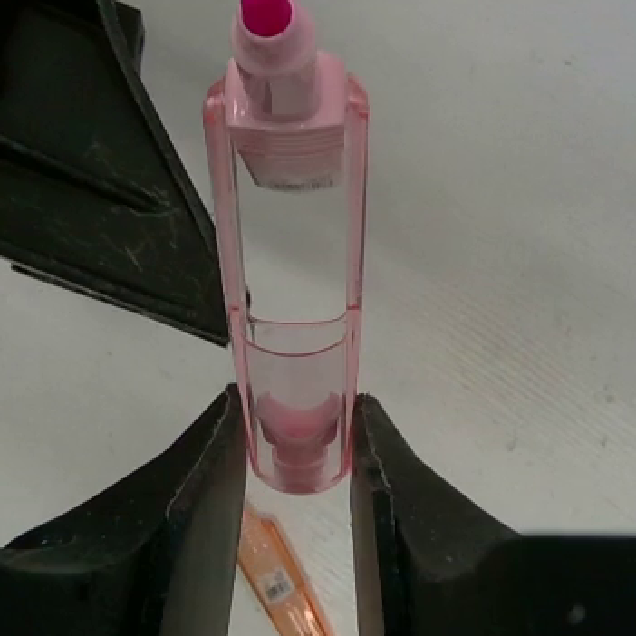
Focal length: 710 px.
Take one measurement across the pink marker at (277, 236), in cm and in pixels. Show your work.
Actual size ≈ 2.5 cm
Opposite edges: (218, 236), (363, 236)
Apparent size = 363 - 218 = 145 px
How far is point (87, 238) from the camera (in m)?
0.167
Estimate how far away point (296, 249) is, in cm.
12.1
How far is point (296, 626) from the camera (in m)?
0.371
